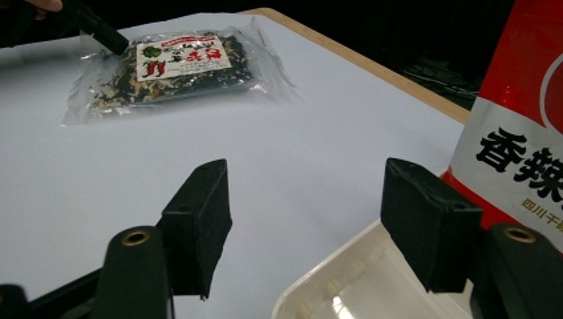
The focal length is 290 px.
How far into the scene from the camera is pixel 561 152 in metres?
0.17

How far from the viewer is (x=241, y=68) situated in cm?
40.9

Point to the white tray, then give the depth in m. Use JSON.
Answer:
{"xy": [345, 293], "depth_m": 0.212}

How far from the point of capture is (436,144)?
347mm

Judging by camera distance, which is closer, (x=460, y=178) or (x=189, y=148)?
(x=460, y=178)

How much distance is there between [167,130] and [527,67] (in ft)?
1.05

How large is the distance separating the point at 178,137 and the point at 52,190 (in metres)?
0.12

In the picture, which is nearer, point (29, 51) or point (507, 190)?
point (507, 190)

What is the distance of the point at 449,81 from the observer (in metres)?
1.80

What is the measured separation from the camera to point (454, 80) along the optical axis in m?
1.81

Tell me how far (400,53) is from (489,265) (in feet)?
6.11

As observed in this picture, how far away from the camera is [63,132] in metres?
0.32

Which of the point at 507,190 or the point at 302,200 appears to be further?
the point at 302,200

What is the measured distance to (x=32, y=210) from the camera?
0.25 metres

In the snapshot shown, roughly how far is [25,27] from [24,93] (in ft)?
0.27

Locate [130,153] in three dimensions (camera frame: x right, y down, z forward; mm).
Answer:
(-157, -6, 301)

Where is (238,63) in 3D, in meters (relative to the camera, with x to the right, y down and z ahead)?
(-0.062, -0.139, 0.417)

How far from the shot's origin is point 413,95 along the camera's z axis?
1.458 ft
